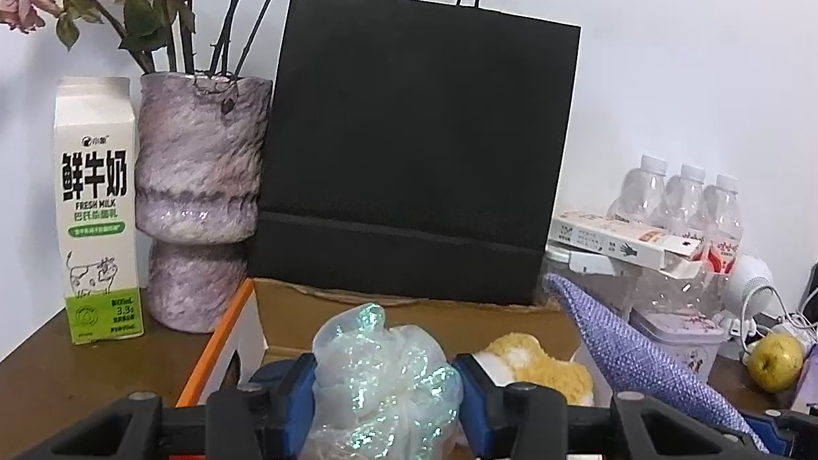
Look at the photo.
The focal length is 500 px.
<question>How wide is the black paper bag @ x=417, y=124, so I know how far to open the claw?
a) 122 mm b) 511 mm c) 60 mm d) 250 mm</question>
<answer>d) 250 mm</answer>
<question>What's farther from the viewpoint: the milk carton or the iridescent plastic bag @ x=388, y=396?
a) the milk carton b) the iridescent plastic bag</question>
<answer>a) the milk carton</answer>
<question>dist the iridescent plastic bag @ x=388, y=396 to the black paper bag @ x=417, y=124?
a) 491 mm b) 305 mm</question>
<answer>b) 305 mm</answer>
<question>Need the farther of the black paper bag @ x=417, y=124 and the purple cloth @ x=631, y=363 from the camera.
a) the purple cloth b) the black paper bag</question>
<answer>b) the black paper bag</answer>
